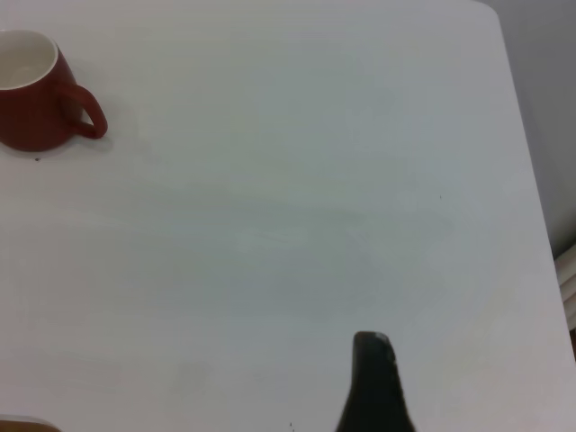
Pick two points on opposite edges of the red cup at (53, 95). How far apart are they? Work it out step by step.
True size ~ 10.4 cm
Edge pixels: (53, 41), (53, 148)
Apparent size = 148 - 41 = 107 px
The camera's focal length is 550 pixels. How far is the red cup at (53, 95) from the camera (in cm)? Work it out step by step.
Depth = focal length * true size / apparent size = 550 * 10.4 / 107 = 53.5 cm
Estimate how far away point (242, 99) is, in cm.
61.0
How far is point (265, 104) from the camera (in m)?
0.609
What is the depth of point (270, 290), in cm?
50.2
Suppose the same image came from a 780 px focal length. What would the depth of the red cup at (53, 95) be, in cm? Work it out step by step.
Depth = focal length * true size / apparent size = 780 * 10.4 / 107 = 75.8 cm
